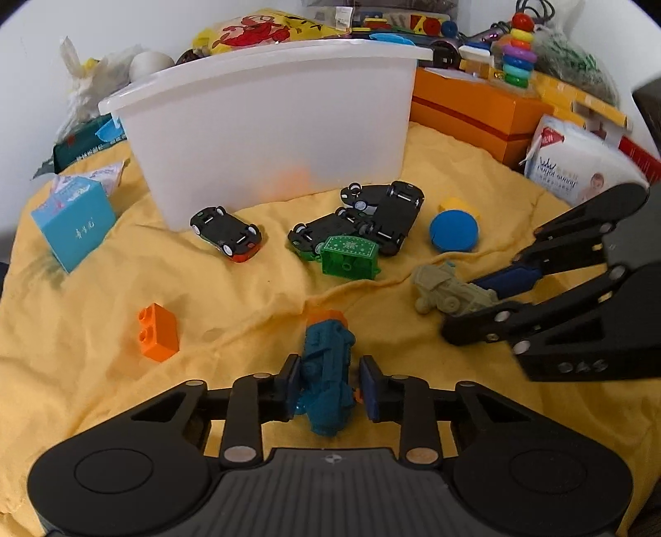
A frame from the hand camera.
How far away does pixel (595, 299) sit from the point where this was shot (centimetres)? About 8.5 centimetres.
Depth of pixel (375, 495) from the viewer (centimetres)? About 4.8 centimetres.
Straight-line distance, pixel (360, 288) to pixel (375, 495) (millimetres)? About 146 millimetres.
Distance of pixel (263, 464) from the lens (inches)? About 2.3 inches.
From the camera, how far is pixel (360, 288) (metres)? About 0.188 metres.
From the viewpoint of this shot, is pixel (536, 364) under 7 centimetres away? No.
